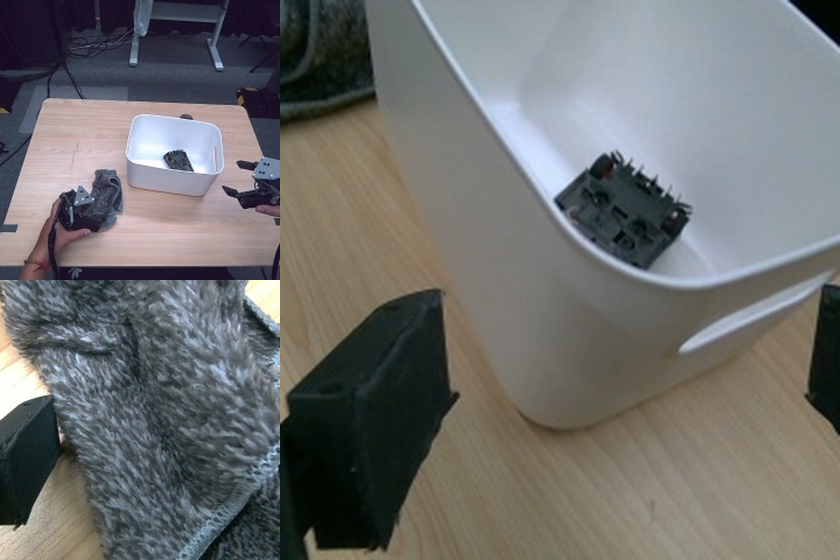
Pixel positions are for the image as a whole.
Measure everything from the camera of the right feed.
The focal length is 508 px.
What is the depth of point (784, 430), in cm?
29.1
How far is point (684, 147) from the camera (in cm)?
34.6
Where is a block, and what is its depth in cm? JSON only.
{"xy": [626, 211], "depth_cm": 29.7}
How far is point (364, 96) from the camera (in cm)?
34.5
